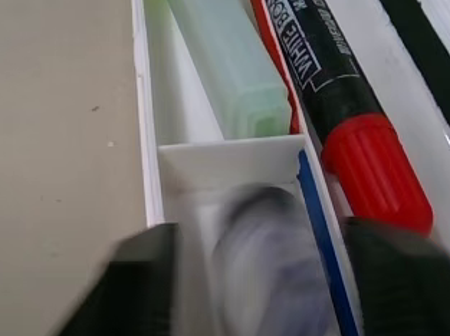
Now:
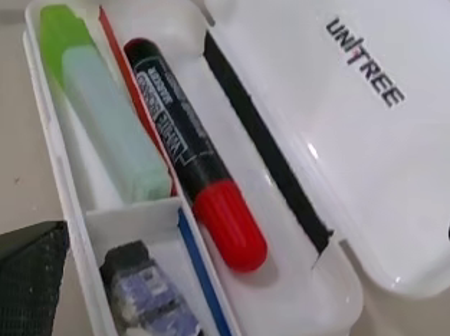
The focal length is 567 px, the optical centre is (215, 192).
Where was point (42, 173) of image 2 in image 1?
[128, 99]
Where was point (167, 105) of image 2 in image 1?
[298, 12]
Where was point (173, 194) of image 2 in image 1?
[293, 130]
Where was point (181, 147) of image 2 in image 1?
[313, 67]
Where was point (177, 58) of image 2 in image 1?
out of view
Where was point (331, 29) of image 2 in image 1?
out of view
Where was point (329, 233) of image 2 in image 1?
out of view
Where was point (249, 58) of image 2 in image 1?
out of view
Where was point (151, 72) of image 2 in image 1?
out of view
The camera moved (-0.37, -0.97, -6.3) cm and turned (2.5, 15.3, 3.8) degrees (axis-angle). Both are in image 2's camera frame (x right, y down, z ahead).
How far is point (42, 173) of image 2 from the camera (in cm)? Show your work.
In image 1: (128, 99)
Lens distortion: small
Corrected for the turn = (128, 99) rotated by (-2.5, -15.3, -3.8) degrees = (-42, 129)
Parallax in x = -42 - 42 = -84 px
Pixels from centre = -42 - 215 = -257 px
Depth = (focal length · move right - pixels from centre · move ahead) / parallax = (567 · (-0.37) - (-257) · (-6.3)) / (-84) = (-209.79 - 1619.1) / (-84) = -1828.89 / (-84) = 21.8 cm
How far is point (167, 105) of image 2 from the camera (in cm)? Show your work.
In image 1: (298, 12)
Lens distortion: small
Corrected for the turn = (298, 12) rotated by (-2.5, -15.3, -3.8) degrees = (134, 39)
Parallax in y = 39 - 105 = -66 px
Pixels from centre = 39 - 192 = -153 px
Depth = (focal length · move down - pixels from centre · move ahead) / parallax = (567 · (-0.97) - (-153) · (-6.3)) / (-66) = (-549.99 - 963.9) / (-66) = -1513.89 / (-66) = 22.9 cm
